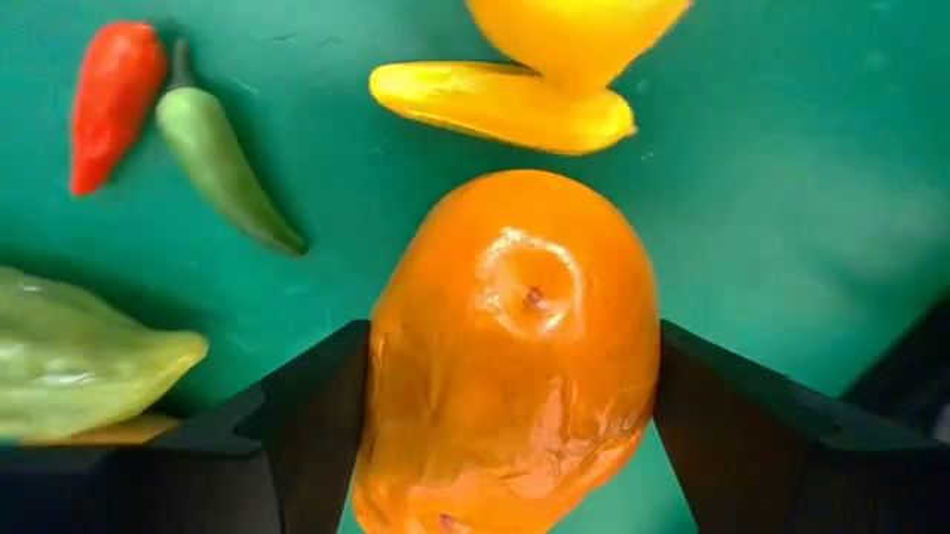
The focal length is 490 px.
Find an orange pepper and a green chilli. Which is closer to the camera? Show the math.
Orange pepper: at (512, 349), depth ≈ 8.3 cm
Green chilli: at (224, 155), depth ≈ 13.0 cm
Depths: 8.3 < 13.0
Closer: orange pepper
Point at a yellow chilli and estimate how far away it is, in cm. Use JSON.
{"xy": [498, 107], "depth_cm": 11.9}
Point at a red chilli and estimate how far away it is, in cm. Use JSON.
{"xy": [118, 95], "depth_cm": 12.5}
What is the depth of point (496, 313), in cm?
8.4
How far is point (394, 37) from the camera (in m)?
0.123
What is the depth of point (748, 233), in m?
0.137
